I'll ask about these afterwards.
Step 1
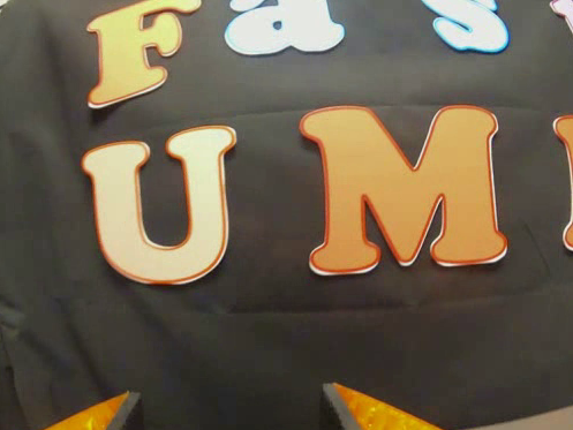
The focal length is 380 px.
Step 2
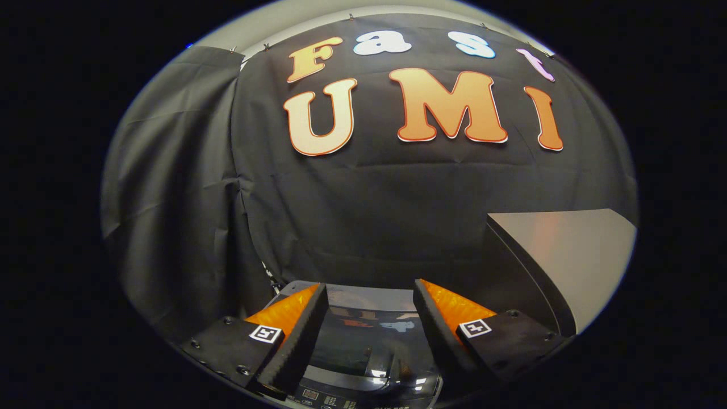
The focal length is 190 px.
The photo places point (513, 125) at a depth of 0.29 m.
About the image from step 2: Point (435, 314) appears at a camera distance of 0.09 m.
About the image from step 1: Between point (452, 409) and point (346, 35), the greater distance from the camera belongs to point (346, 35).
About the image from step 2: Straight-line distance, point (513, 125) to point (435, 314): 0.47 m.
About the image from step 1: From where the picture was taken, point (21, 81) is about 0.74 m away.
